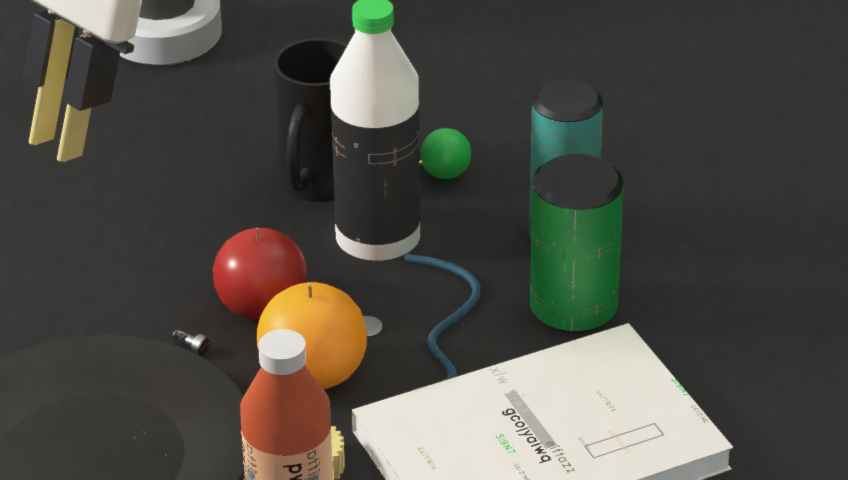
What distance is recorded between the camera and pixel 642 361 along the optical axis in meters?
1.93

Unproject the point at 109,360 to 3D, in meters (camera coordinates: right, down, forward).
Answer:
(-0.229, 0.088, 1.943)

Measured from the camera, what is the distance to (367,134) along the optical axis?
198.5 cm

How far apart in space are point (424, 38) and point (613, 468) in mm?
589

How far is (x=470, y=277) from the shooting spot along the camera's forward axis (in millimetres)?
2029

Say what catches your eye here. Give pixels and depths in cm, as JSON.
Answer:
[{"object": "can", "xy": [575, 242], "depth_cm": 192.9}]

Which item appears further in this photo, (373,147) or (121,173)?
(121,173)

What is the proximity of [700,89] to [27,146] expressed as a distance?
1.841 feet

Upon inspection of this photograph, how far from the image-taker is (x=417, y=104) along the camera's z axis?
6.558 feet

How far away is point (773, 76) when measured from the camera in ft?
7.39

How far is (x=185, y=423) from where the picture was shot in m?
1.90

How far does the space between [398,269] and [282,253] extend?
11.7cm

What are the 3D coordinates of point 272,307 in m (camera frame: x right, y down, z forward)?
(-0.108, 0.048, 1.910)

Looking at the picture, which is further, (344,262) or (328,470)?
(344,262)

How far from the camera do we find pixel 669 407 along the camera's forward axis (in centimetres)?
188.5

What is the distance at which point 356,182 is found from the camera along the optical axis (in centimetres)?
201.6

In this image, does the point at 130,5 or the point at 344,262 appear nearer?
the point at 130,5

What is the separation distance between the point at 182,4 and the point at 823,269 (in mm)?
600
